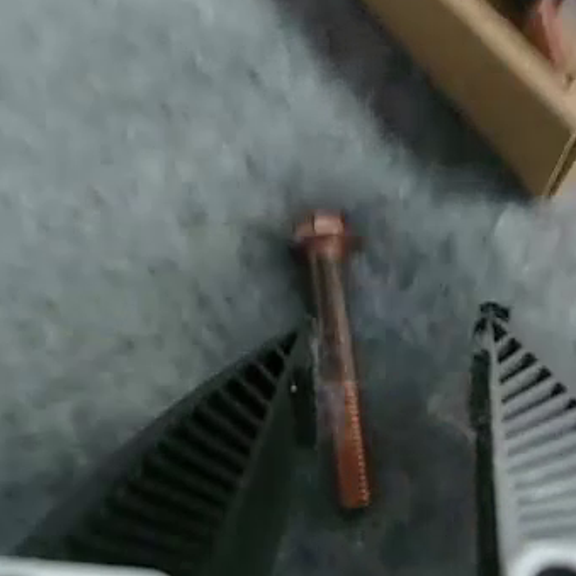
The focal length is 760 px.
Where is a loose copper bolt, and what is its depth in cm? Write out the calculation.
Location: (333, 398)
Edge pixels: (320, 211), (369, 502)
Size in pixels = sqrt((369 - 320)**2 + (502 - 211)**2) = 295 px
Real size ~ 7.6 cm
Depth = focal length * real size / size in pixels = 760 * 7.6 / 295 = 19.6 cm
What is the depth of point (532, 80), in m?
0.198
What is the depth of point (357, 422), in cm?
19.2
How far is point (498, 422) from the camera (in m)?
0.098
